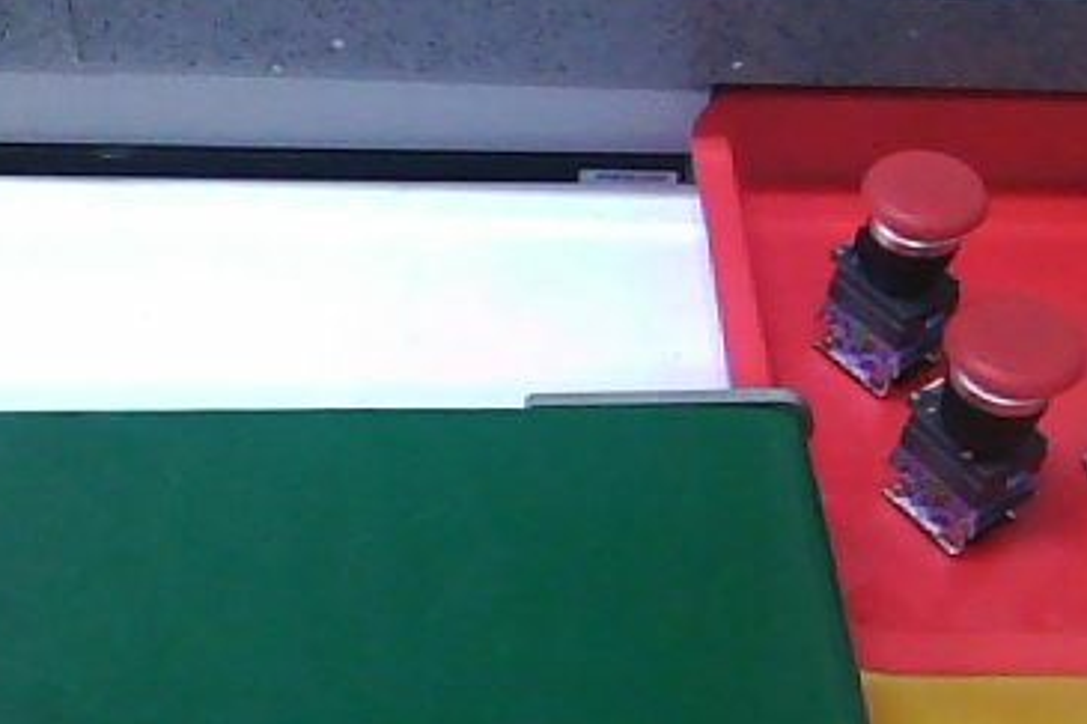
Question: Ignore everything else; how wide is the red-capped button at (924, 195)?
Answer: About 0.036 m, judging by the image.

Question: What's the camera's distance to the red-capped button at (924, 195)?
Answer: The red-capped button at (924, 195) sits about 0.445 m away.

